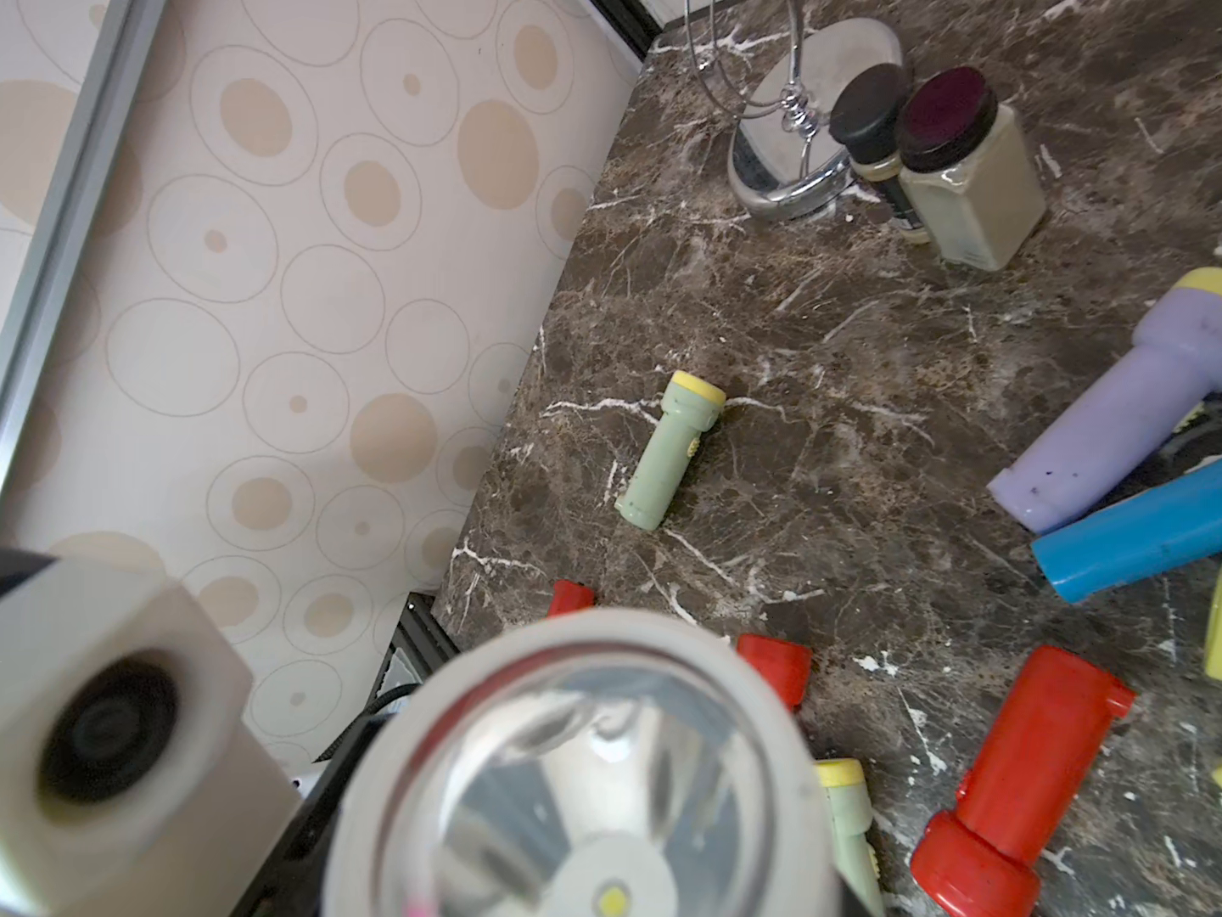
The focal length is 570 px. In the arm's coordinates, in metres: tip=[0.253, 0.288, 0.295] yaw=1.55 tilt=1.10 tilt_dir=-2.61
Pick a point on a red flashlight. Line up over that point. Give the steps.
Red flashlight: pixel (983, 843)
Going straight down, the gripper lands at: (995, 794)
Error right in the picture ≈ -0.010 m
Error up in the picture ≈ -0.019 m
Picture right, in the arm's axes = (cos(yaw), sin(yaw)) = (cos(1.55), sin(1.55)) = (0.021, 1.000)
Picture up, in the arm's axes = (-sin(yaw), cos(yaw)) = (-1.000, 0.021)
Move = error right × picture right + error up × picture up = -0.010 × (0.021, 1.000) + (-0.019) × (-1.000, 0.021) = (0.019, -0.010) m
Target = tip + move = (0.253, 0.288) + (0.019, -0.010) = (0.272, 0.278) m
Length of the move = √(0.019² + (-0.010)²) = 0.021 m
Lined up already (within 0.02 m)? 0.021 ≥ 0.02, so no
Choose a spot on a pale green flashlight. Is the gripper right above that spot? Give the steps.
Pale green flashlight: pixel (694, 401)
Going straight down, the gripper lands at: (995, 794)
Error right in the picture ≈ -0.140 m
Error up in the picture ≈ 0.249 m
Picture right, in the arm's axes = (cos(yaw), sin(yaw)) = (cos(1.55), sin(1.55)) = (0.021, 1.000)
Picture up, in the arm's axes = (-sin(yaw), cos(yaw)) = (-1.000, 0.021)
Move = error right × picture right + error up × picture up = -0.140 × (0.021, 1.000) + 0.249 × (-1.000, 0.021) = (-0.252, -0.135) m
Target = tip + move = (0.253, 0.288) + (-0.252, -0.135) = (0.001, 0.153) m
Length of the move = √((-0.252)² + (-0.135)²) = 0.286 m
Lined up (within 0.02 m)? 0.286 ≥ 0.02, so no
